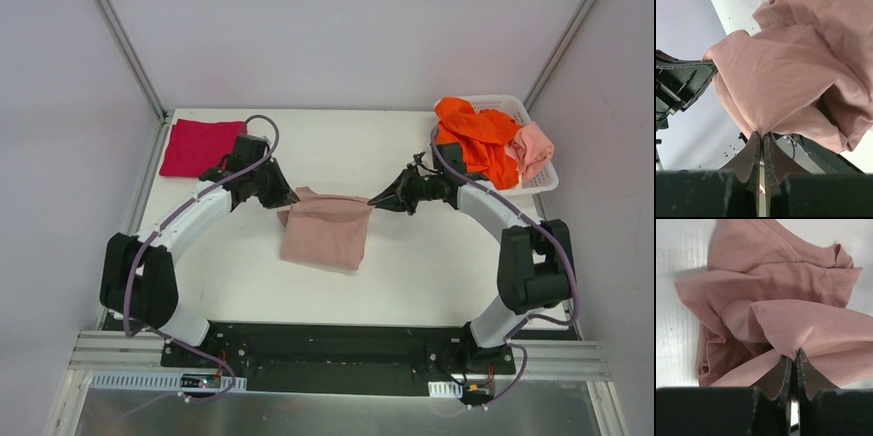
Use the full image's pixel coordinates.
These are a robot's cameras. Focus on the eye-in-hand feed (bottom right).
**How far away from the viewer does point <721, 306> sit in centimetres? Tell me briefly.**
Estimated at 23.9 centimeters.

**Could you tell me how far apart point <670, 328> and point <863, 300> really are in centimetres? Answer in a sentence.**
They're about 33.4 centimeters apart.

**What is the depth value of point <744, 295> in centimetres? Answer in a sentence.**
It's about 24.6 centimeters away.

